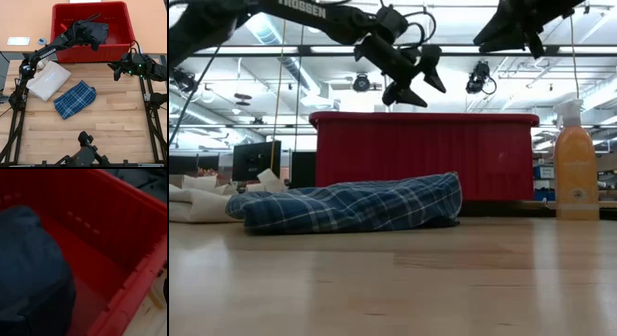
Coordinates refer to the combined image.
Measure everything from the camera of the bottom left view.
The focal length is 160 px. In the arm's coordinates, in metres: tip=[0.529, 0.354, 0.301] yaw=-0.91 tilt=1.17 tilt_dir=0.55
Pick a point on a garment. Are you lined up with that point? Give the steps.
Garment: at (0, 257)
Spot straight below the gripper: (102, 317)
Gap right in the image ≈ -0.161 m
Gap up in the image ≈ 0.134 m
Image right, in the arm's axes = (cos(yaw), sin(yaw)) = (cos(-0.91), sin(-0.91)) = (0.614, -0.790)
Image up, in the arm's axes = (-sin(yaw), cos(yaw)) = (0.790, 0.614)
Move = gap right × image right + gap up × image up = -0.161 × (0.614, -0.790) + 0.134 × (0.790, 0.614) = (0.007, 0.209) m
Goal = tip + move = (0.529, 0.354) + (0.007, 0.209) = (0.536, 0.563) m
Distance to move = √(0.007² + 0.209²) = 0.209 m
Lined up (within 0.02 m)? 0.209 ≥ 0.02, so no
